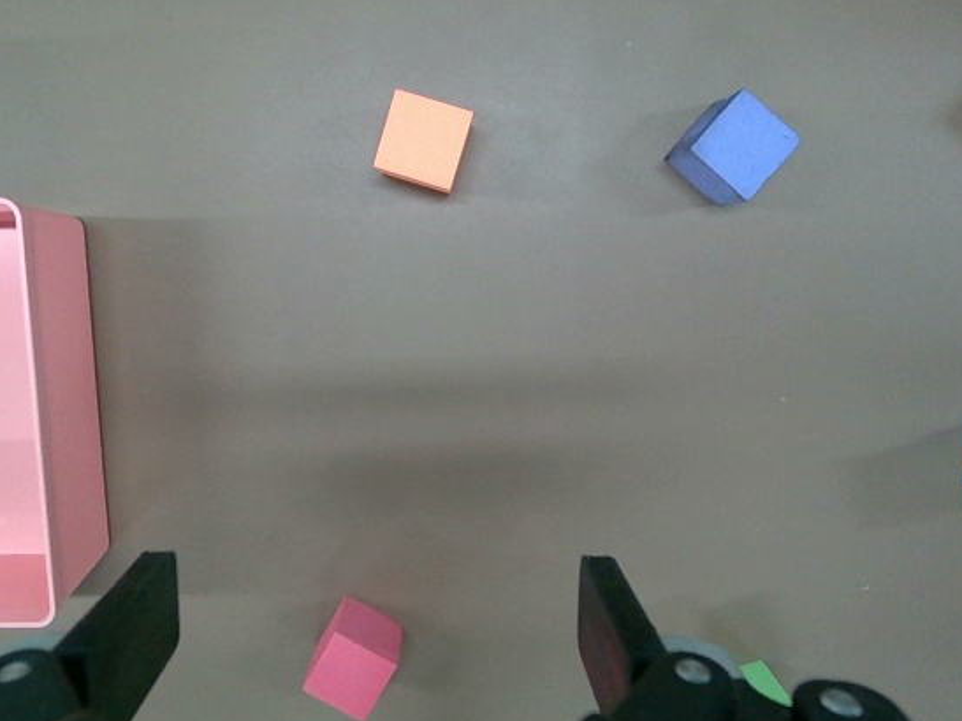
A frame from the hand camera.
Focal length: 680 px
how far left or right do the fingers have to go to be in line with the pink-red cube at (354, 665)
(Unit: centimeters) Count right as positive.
-4.7
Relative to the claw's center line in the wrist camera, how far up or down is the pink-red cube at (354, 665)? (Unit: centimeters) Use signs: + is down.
25.6
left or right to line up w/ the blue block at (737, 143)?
right
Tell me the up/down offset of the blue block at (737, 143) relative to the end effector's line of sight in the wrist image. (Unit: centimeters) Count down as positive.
-15.7
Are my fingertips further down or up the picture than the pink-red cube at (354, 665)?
up
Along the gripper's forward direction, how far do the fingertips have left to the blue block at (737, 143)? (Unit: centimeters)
34.7
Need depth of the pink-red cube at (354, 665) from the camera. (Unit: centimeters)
55.0
